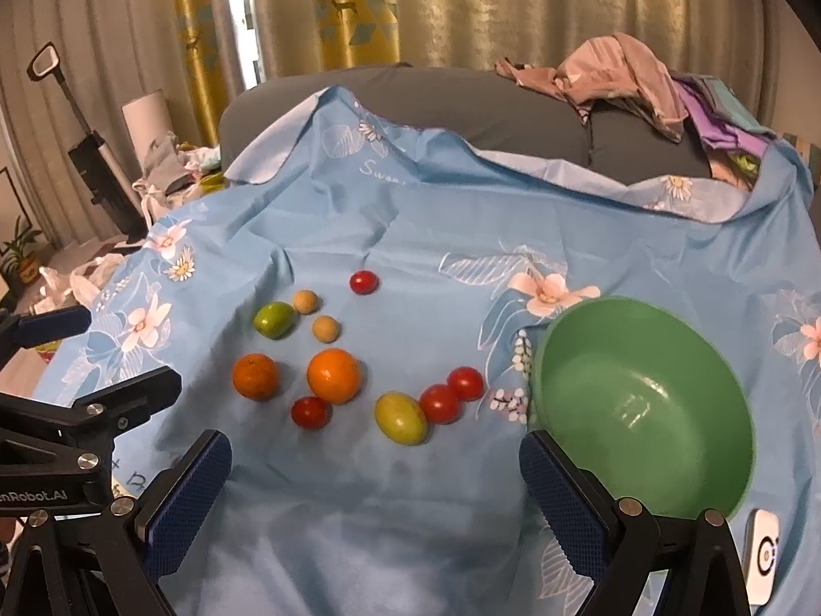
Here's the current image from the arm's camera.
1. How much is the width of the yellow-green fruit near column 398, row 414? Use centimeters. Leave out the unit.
3.3
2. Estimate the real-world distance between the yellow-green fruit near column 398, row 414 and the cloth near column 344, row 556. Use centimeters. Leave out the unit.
10.8
